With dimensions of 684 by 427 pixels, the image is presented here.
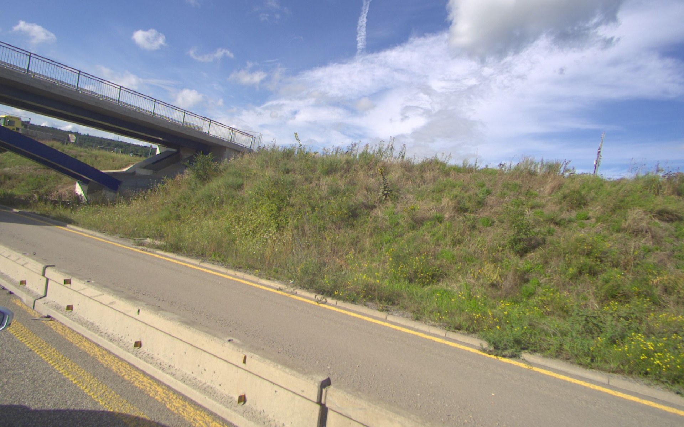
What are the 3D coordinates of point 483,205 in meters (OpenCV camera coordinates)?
(4.76, -0.56, 11.94)

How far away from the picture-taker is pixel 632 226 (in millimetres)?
9202

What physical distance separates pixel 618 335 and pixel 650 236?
5129 millimetres

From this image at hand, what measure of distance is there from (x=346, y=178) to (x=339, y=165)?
2.24 m

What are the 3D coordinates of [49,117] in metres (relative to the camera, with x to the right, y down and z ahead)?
(-24.43, -8.46, 29.20)

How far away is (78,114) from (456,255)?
28.0 m

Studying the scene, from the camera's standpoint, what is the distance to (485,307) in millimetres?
6753

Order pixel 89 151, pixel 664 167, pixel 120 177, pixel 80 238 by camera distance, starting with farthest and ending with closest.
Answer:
pixel 89 151 > pixel 120 177 > pixel 664 167 > pixel 80 238

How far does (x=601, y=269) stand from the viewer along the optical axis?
27.0 ft

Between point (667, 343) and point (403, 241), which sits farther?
point (403, 241)

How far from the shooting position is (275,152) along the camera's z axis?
791 inches

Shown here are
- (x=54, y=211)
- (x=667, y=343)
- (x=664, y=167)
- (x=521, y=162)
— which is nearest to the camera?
(x=667, y=343)

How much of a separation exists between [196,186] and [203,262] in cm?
1039

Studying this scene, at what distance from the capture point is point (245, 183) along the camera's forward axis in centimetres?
1667

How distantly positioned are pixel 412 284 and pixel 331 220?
4.42 m

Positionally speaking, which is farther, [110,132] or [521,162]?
[110,132]

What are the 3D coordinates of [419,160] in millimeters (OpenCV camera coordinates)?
(3674, -2899, 16975)

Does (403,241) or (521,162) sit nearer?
(403,241)

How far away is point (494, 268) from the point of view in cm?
842

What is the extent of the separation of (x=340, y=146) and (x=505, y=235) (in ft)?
35.8

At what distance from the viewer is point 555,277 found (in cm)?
807

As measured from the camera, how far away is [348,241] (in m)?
11.0

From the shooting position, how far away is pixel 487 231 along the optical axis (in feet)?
30.0
